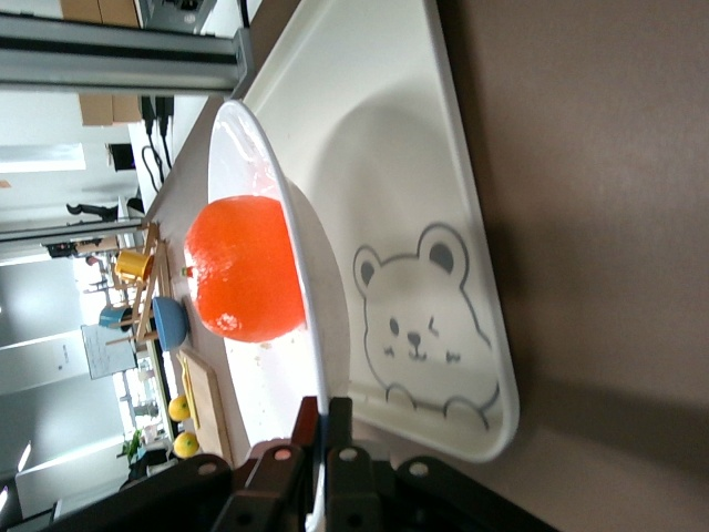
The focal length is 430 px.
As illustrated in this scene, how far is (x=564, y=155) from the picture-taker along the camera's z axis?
15.0 centimetres

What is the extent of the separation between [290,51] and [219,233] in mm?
172

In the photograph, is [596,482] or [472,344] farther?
[472,344]

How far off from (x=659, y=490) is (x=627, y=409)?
2.7cm

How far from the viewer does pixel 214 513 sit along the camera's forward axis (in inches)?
4.20

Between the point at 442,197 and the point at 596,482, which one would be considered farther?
the point at 442,197

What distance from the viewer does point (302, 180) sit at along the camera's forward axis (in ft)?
1.064

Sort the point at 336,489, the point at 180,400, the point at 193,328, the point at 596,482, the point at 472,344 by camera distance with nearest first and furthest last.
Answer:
the point at 336,489 < the point at 596,482 < the point at 472,344 < the point at 193,328 < the point at 180,400

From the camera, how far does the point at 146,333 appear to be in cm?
115.3

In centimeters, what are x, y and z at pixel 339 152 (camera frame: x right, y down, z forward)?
(-1.1, -7.3, 27.2)

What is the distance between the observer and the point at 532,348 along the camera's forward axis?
6.91 inches

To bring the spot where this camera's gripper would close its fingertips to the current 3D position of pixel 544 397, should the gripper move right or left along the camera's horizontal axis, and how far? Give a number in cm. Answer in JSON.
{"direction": "right", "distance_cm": 8.7}

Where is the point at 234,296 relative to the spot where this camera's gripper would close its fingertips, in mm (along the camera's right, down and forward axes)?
(-44, -47, 28)

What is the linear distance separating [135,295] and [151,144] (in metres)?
0.411

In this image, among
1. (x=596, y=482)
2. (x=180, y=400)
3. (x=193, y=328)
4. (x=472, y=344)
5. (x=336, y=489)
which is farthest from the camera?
(x=180, y=400)

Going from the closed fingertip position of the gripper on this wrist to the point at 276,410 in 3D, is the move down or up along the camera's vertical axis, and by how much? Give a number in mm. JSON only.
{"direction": "down", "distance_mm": 34}

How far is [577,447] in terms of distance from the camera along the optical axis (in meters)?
0.165

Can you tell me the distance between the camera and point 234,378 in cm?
31.2

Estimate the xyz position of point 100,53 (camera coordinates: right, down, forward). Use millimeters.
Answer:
(-201, -167, 331)

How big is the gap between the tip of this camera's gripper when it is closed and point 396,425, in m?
0.106

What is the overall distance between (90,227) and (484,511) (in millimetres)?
1453

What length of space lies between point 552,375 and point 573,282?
0.040 m

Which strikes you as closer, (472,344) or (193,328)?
(472,344)

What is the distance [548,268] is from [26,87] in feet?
1.264

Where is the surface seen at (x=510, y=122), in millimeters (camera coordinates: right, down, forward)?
(59, -56, 166)

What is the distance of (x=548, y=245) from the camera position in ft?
0.528

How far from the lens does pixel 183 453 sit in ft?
3.589
